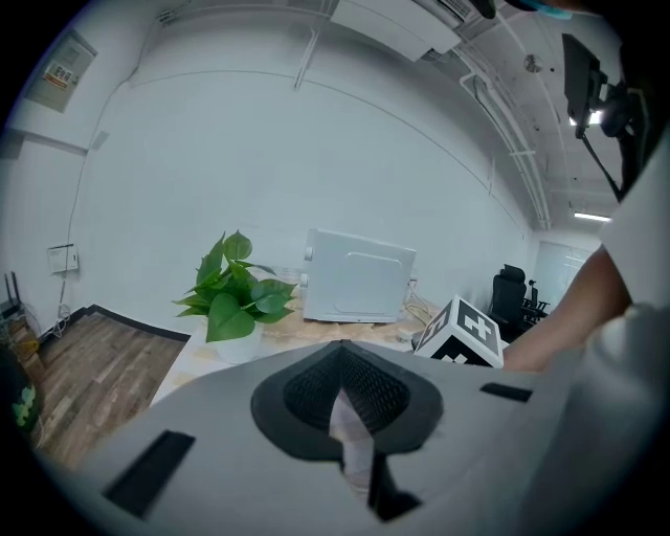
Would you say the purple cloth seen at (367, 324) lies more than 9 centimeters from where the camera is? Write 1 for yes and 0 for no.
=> I don't see the purple cloth anywhere in the frame.
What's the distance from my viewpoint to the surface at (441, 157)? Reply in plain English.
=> 123.6 centimeters.
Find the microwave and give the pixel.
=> (358, 277)
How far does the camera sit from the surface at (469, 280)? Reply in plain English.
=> 174.7 centimeters from the camera.
